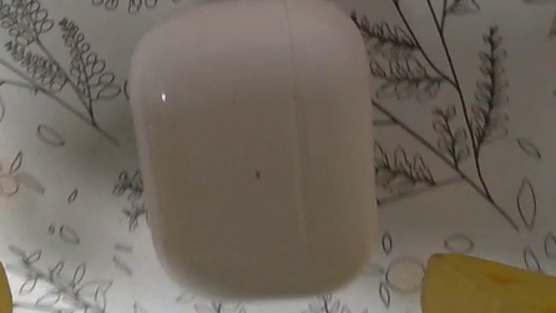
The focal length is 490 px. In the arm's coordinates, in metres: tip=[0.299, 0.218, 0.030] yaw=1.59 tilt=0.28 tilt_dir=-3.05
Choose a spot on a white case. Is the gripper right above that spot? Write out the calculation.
White case: at (252, 144)
Where the gripper would land: (216, 275)
Offset right in the picture ≈ 0.008 m
Offset up in the picture ≈ 0.027 m
Picture right, in the arm's axes = (cos(yaw), sin(yaw)) = (cos(1.59), sin(1.59)) = (-0.019, 1.000)
Picture up, in the arm's axes = (-sin(yaw), cos(yaw)) = (-1.000, -0.019)
Move = offset right × picture right + offset up × picture up = 0.008 × (-0.019, 1.000) + 0.027 × (-1.000, -0.019) = (-0.027, 0.007) m
New position = tip + move = (0.299, 0.218) + (-0.027, 0.007) = (0.272, 0.225) m
Distance to move = √((-0.027)² + 0.007²) = 0.028 m
Lined up (within 0.02 m)? 0.028 ≥ 0.02, so no
